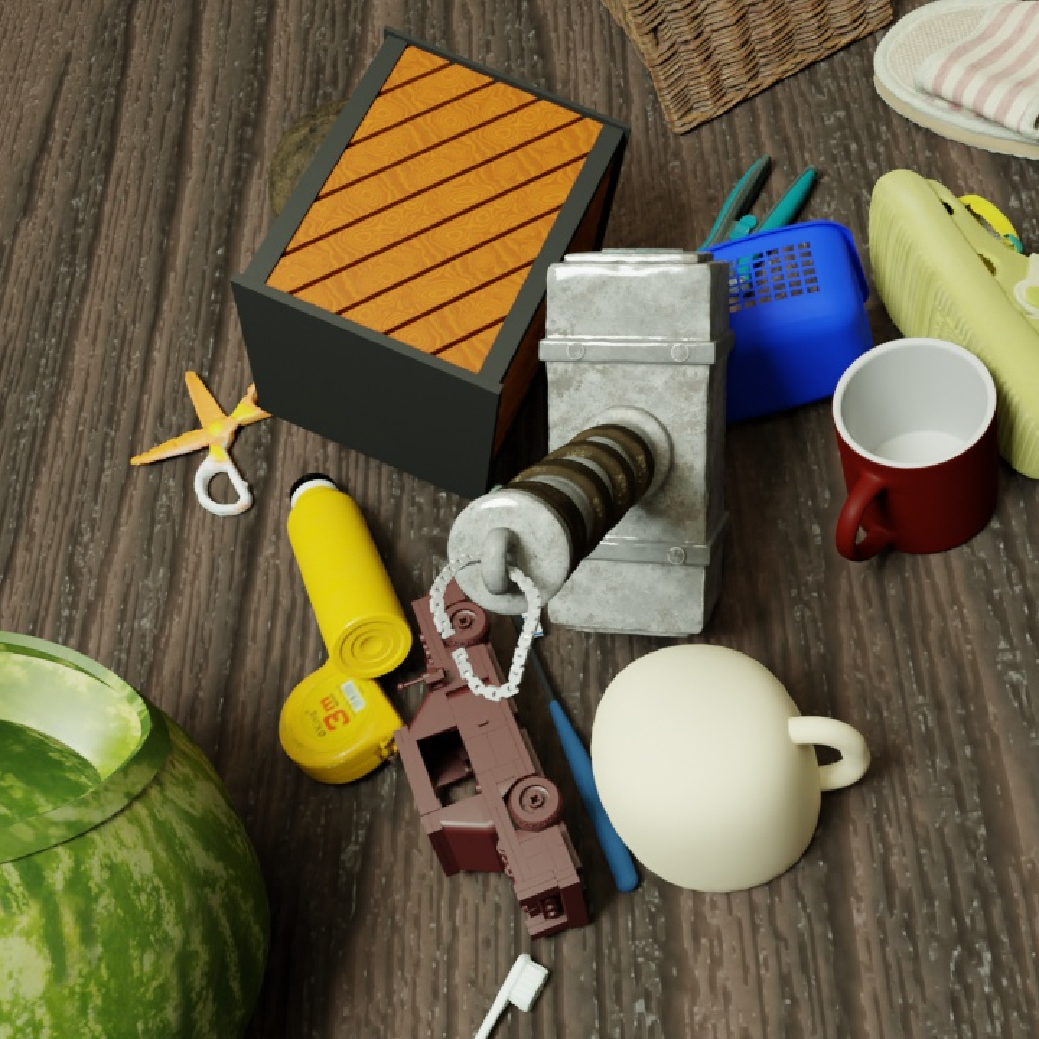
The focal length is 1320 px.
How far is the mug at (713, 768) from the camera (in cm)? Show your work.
Opposite edges: (602, 696), (811, 840)
Actual size ≈ 11.2 cm
Size in pixels = √((811 − 602)² + (840 − 696)²) = 254 px
Depth = focal length × actual size / size in pixels = 1320 × 11.2 / 254 = 58.2 cm
